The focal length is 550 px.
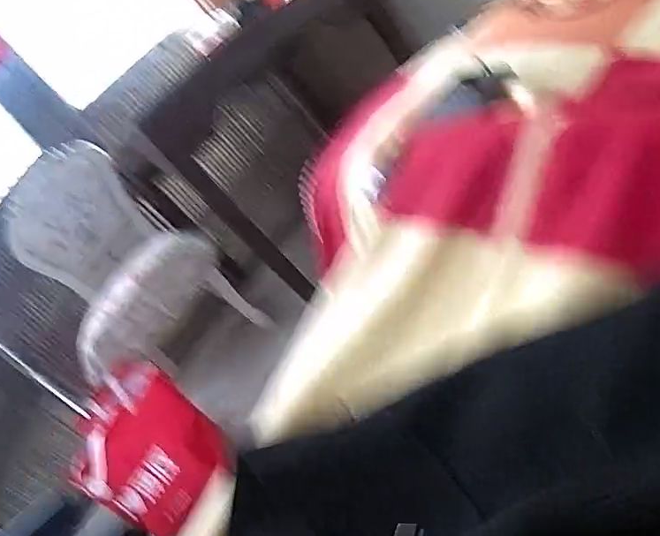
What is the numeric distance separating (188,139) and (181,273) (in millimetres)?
394

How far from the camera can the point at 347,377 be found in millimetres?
268

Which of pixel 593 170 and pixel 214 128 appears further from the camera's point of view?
pixel 214 128

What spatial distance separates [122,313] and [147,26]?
4.630 feet

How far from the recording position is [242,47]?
1.503m

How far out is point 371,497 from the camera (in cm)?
16.4

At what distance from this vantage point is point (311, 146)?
8.389 ft

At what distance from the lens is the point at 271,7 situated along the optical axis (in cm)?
151.8

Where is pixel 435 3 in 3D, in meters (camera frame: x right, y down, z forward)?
(0.266, -0.843, 1.545)

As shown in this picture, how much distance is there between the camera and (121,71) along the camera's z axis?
2180mm

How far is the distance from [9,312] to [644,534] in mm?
2368

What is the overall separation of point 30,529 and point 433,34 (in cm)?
176.3

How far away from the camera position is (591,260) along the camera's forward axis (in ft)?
0.595

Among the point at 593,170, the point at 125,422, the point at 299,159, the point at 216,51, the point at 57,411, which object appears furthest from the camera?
the point at 299,159

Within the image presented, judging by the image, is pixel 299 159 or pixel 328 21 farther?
pixel 299 159

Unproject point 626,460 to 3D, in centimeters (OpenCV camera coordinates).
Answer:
(6.6, 4.2, 10.3)

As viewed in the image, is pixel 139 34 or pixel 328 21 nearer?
pixel 328 21

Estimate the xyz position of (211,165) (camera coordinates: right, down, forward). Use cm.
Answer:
(-53.8, -46.7, 237.4)

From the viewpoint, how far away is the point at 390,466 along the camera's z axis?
0.164 meters

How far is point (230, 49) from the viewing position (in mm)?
1486

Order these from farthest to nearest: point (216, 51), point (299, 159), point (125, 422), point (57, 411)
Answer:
point (299, 159), point (57, 411), point (216, 51), point (125, 422)

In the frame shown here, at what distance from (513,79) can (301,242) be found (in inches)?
70.43

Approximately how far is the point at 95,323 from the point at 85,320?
0.649 metres
